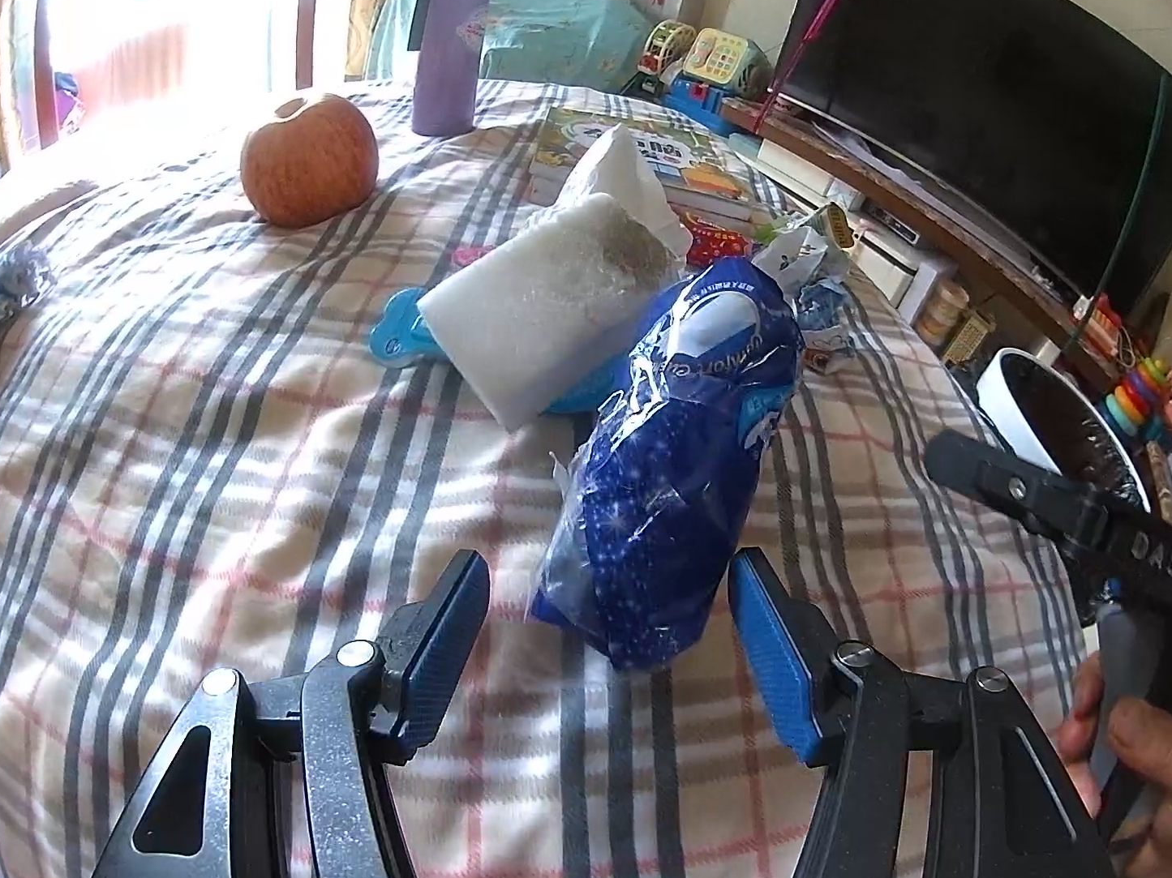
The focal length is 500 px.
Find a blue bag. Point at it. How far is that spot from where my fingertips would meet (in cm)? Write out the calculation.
Where the fingertips would meet: at (602, 560), depth ~ 13.1 cm
Blue bag: at (677, 457), depth ~ 11.5 cm
Forward = object depth - fingertip depth = 11.5 - 13.1 = -1.6 cm
Right of the fingertips ~ 1.7 cm
Down from the fingertips ~ -2.8 cm
Distance = sqrt(forward**2 + right**2 + down**2) = sqrt((-1.6)**2 + 1.7**2 + (-2.8)**2) = 3.6 cm
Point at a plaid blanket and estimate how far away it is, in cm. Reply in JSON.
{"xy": [223, 465], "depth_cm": 14.0}
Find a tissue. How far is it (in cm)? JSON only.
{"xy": [620, 173], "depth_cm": 19.3}
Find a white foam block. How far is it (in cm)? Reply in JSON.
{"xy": [539, 311], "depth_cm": 14.9}
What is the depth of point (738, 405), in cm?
11.9
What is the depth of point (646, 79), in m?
1.45
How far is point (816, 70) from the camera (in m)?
1.10
